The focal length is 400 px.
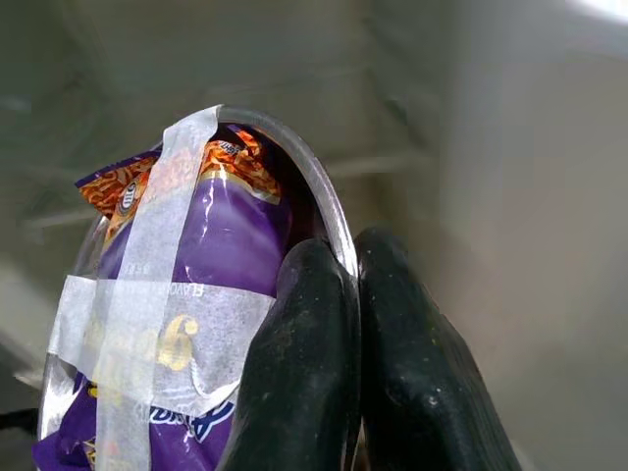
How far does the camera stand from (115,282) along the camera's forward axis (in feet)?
0.423

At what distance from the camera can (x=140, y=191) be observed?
0.150 meters

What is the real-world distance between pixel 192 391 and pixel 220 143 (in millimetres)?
74

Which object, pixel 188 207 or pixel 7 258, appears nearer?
pixel 188 207

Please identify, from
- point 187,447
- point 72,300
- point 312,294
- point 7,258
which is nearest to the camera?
point 312,294

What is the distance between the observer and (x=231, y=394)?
4.01 inches

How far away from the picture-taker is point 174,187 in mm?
127

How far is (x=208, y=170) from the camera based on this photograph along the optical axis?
12.3cm

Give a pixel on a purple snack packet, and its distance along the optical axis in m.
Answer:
(234,240), 0.115 m

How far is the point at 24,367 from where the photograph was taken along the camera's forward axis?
1.219 ft

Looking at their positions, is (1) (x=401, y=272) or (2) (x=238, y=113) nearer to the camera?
(1) (x=401, y=272)

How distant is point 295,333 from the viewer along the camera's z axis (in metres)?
0.061

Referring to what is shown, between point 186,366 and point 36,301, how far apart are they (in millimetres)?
357

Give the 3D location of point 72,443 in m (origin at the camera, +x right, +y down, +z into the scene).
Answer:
(-0.078, 0.069, 0.128)

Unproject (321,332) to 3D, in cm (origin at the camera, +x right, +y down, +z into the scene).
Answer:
(0.2, 1.6, 6.1)

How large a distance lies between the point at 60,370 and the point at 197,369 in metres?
0.108

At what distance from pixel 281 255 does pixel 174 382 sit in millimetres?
46

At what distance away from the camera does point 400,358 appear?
5.9cm
